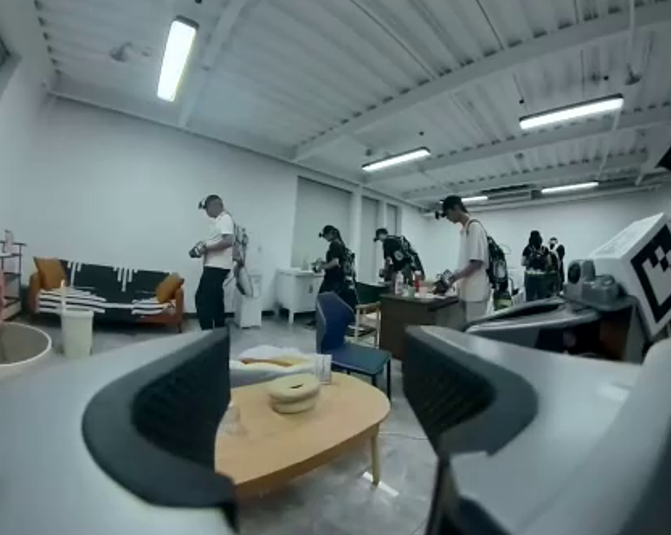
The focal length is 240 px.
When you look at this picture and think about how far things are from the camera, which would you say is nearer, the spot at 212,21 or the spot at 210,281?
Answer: the spot at 212,21
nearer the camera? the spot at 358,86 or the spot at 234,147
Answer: the spot at 358,86
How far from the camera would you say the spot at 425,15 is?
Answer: 3.9 feet
